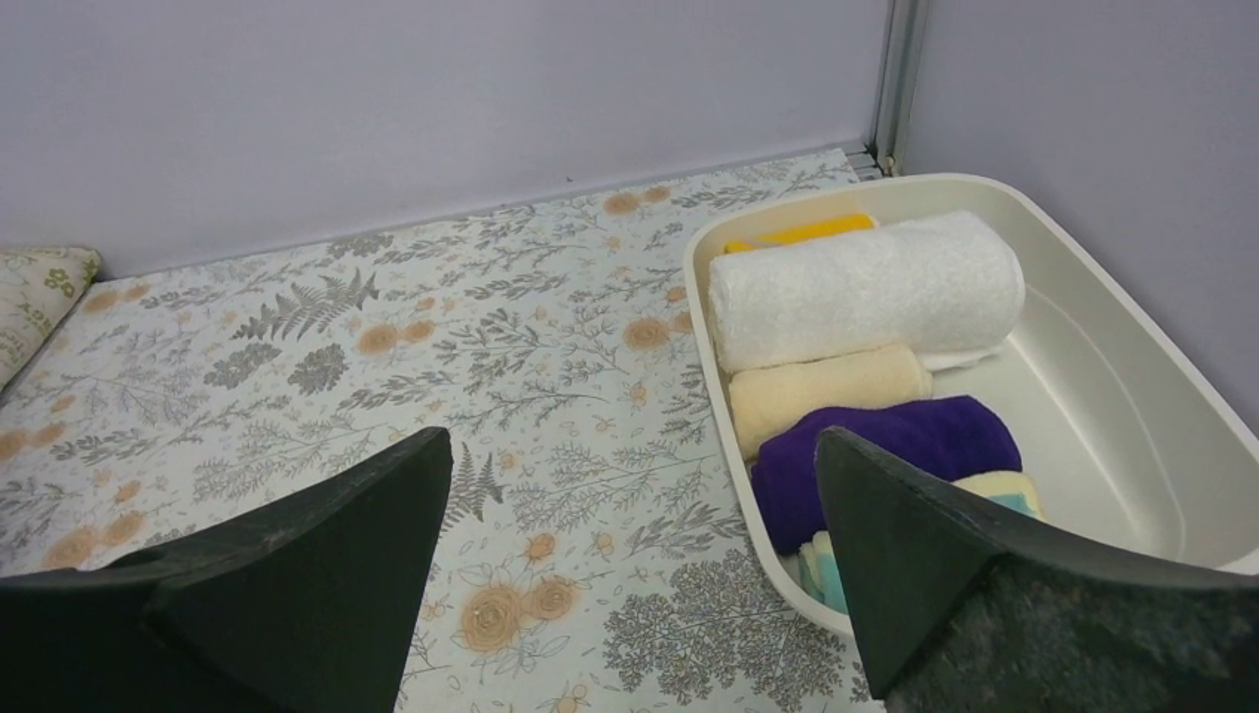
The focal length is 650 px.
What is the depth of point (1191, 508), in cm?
36.6
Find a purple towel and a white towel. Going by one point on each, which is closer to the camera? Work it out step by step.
Purple towel: at (942, 434), depth ≈ 38.4 cm
White towel: at (910, 282), depth ≈ 43.9 cm
Comparison: 38.4 < 43.9
Answer: purple towel
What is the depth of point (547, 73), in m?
0.66
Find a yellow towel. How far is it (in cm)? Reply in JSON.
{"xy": [867, 379], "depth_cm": 43.1}
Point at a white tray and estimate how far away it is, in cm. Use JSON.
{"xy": [1139, 446], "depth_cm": 40.2}
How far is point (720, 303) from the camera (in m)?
0.45
